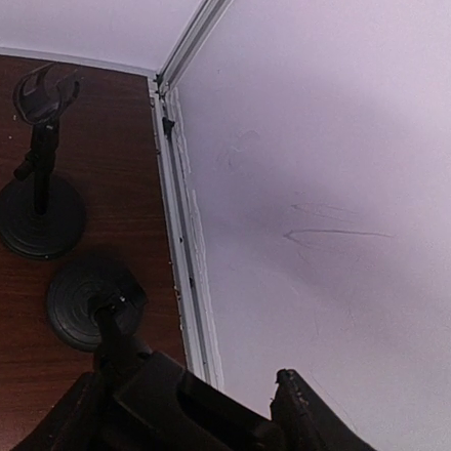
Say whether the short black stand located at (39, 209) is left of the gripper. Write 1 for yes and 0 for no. 1
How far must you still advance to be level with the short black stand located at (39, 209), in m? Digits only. 0.282
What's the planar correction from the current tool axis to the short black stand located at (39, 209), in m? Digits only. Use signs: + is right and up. [-0.170, -0.073]
